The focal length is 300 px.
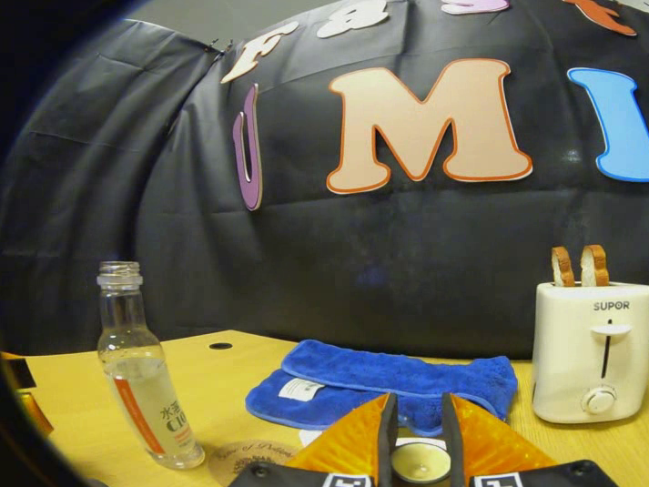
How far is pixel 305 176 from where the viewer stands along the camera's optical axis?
23.94 inches

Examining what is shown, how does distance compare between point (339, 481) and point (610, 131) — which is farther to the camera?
point (610, 131)

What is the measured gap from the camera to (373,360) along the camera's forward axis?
0.389m

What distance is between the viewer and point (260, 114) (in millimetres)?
718

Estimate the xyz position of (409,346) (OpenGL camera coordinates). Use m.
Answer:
(0.151, -0.220, -0.495)

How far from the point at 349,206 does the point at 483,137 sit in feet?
0.916

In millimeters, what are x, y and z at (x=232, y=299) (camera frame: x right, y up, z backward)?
(-260, -162, -761)

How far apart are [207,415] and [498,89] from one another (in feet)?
2.406

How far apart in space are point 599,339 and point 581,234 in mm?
261

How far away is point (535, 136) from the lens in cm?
36.3

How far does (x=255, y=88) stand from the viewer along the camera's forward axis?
0.532 m

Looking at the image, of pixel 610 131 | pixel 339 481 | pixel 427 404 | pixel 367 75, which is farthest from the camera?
pixel 367 75

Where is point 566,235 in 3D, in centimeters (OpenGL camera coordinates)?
(36.7, 2.5, -33.4)

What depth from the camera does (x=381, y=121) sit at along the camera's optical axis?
503mm

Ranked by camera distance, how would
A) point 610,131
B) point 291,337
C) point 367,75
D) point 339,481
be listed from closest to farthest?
point 339,481, point 610,131, point 367,75, point 291,337

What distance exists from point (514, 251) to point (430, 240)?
0.144 m

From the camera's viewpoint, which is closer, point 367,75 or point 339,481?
point 339,481

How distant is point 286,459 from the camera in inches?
7.80

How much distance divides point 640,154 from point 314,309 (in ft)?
2.392

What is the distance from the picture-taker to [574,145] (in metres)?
0.323

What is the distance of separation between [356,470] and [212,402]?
35.9 centimetres

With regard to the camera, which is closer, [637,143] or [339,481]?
[339,481]

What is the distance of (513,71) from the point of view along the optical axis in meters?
0.383
